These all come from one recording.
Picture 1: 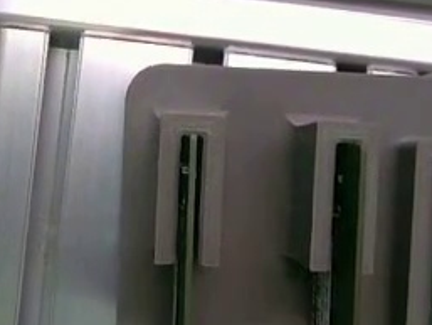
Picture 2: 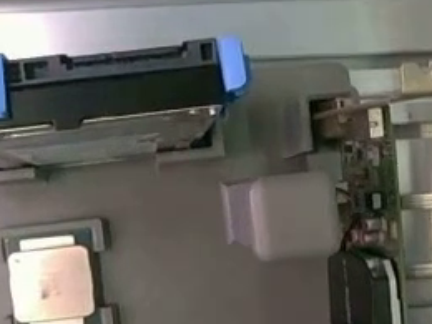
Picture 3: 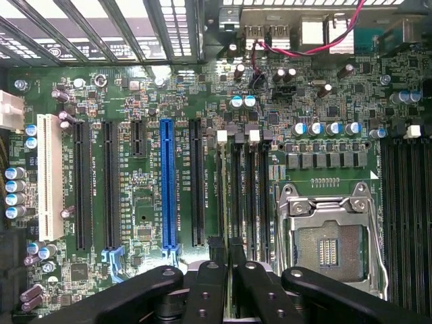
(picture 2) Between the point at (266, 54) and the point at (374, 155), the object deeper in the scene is the point at (266, 54).
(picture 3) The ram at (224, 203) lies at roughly 7.6 inches from the camera.
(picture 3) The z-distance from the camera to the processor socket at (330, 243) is 7.7 inches.
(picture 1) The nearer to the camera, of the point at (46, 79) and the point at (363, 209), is the point at (363, 209).
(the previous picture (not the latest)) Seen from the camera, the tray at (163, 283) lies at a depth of 13.8 inches.
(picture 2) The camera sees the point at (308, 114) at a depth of 12.9 inches.
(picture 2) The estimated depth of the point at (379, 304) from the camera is 11.4 inches.
